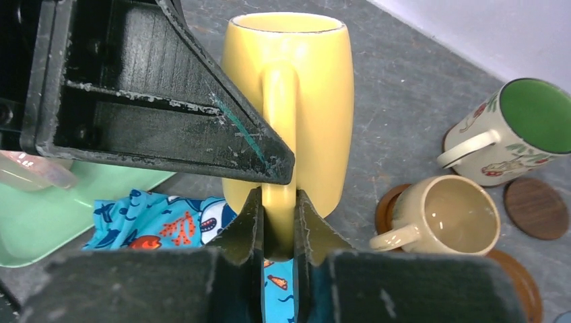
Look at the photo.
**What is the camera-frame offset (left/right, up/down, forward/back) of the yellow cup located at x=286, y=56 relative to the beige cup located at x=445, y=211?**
Left by 19.4 cm, then up by 10.4 cm, then back by 22.9 cm

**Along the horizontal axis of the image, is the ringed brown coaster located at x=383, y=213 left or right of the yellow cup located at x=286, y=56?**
Right

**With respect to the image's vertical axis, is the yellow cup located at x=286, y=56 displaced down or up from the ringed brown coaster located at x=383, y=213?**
Up

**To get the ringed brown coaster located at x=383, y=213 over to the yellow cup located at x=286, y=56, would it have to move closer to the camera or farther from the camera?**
Closer

